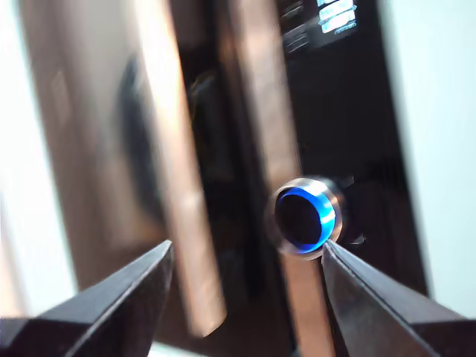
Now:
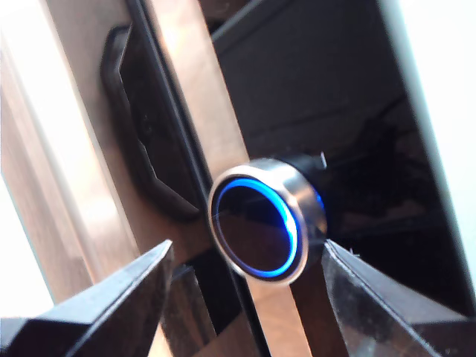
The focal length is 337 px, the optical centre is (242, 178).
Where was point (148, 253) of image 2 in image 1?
on the gripper
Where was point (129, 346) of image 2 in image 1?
on the gripper
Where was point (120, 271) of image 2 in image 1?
on the gripper
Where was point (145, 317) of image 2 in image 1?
on the gripper
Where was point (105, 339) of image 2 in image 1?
on the gripper
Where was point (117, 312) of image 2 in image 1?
on the gripper
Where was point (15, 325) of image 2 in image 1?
on the gripper
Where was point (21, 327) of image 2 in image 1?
on the gripper
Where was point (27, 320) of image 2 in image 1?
on the gripper
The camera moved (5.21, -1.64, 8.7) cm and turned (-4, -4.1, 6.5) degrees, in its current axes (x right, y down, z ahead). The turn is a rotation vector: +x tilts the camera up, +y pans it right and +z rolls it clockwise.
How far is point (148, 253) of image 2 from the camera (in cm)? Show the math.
In image 1: it moves with the camera, so can't triangulate
Depth ~ 11.6 cm
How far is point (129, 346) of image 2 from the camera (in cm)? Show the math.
In image 1: it moves with the camera, so can't triangulate
Depth ~ 9.4 cm
